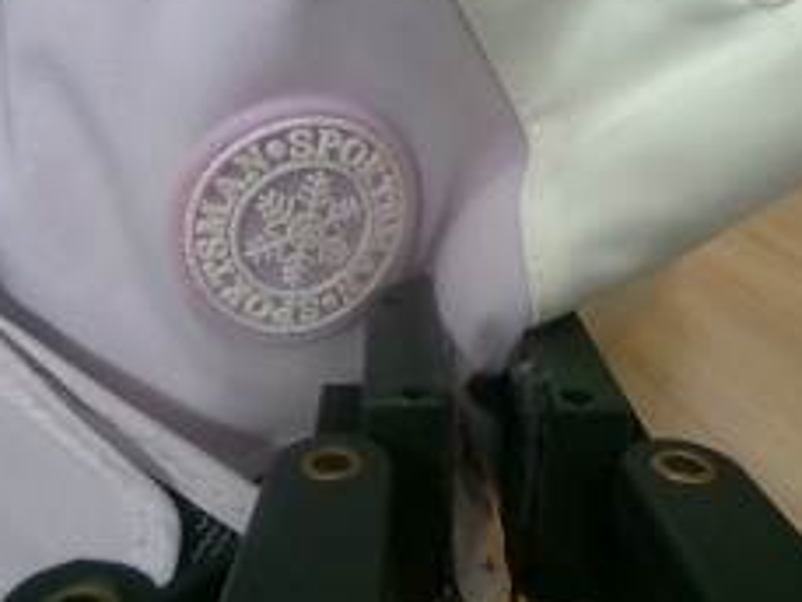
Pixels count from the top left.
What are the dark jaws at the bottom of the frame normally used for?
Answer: They're gripper jaws, used to grasp and hold objects.
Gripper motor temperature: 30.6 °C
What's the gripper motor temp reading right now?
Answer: 30.6 °C
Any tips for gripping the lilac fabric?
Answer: Pinch a fold gently, don't yank it.
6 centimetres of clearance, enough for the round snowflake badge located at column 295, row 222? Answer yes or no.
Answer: Yes.
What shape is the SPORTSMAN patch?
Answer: The patch is round, like a flat disc.
